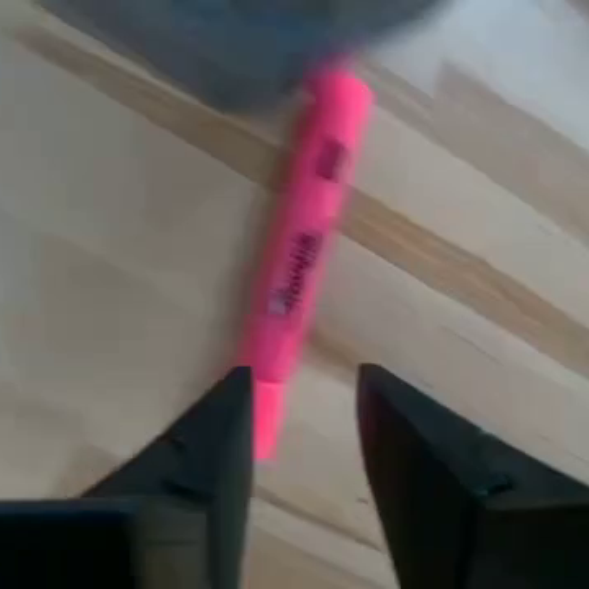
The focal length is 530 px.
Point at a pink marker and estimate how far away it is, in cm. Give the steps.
Location: (296, 270)
Edges: (262, 254), (321, 269)
Span in pixels = sqrt((321 - 262)^2 + (269 - 254)^2) = 61 px
Actual span ≈ 2.0 cm
Depth = focal length * actual span / span in pixels = 530 * 2.0 / 61 = 17.4 cm
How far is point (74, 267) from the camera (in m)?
0.157
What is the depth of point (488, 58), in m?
0.184
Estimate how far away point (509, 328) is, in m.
0.191
